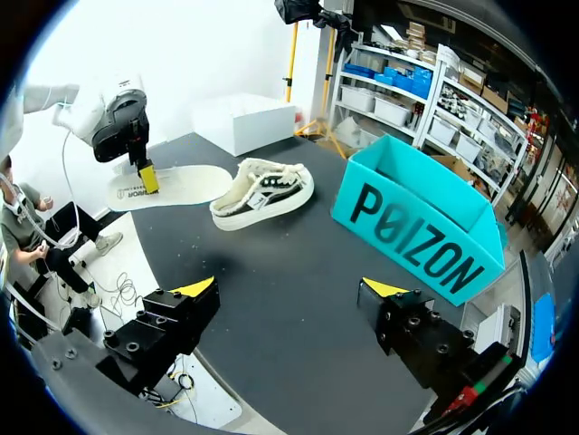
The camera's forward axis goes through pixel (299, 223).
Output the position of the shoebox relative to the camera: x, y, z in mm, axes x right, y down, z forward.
(235, 39, 299)
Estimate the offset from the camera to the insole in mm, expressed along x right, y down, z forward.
(-183, -47, 267)
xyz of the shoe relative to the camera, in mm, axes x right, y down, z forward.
(-55, -46, 386)
